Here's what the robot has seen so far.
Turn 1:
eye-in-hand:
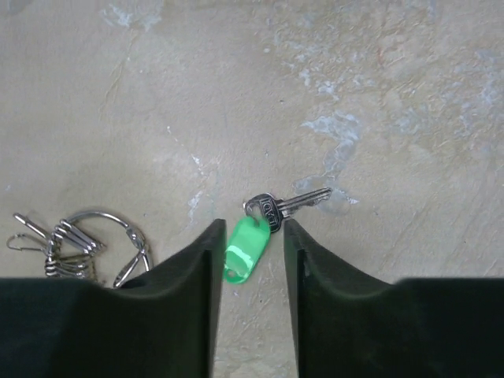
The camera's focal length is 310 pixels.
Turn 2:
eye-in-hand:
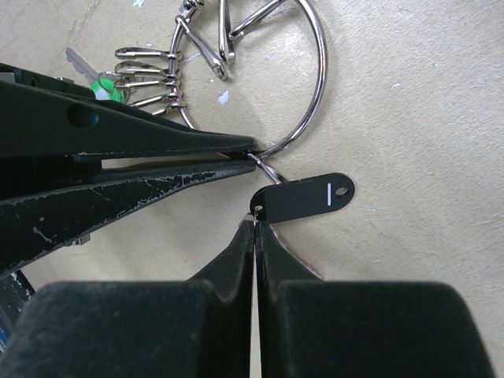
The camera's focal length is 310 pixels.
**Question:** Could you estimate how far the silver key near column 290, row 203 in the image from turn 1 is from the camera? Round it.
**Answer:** 19 centimeters

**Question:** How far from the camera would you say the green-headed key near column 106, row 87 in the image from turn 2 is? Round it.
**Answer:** 18 centimeters

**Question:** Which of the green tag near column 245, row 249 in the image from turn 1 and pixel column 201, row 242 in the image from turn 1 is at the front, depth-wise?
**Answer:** pixel column 201, row 242 in the image from turn 1

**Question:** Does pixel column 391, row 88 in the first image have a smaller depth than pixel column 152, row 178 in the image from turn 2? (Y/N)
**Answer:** N

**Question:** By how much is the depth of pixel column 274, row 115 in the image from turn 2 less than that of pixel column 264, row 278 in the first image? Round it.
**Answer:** 4 centimeters

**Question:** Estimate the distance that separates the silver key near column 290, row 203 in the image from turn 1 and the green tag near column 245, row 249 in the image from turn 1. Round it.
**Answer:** 4 centimeters

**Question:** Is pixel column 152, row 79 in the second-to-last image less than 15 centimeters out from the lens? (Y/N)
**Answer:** N

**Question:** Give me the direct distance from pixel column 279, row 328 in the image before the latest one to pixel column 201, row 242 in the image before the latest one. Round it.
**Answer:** 11 centimeters

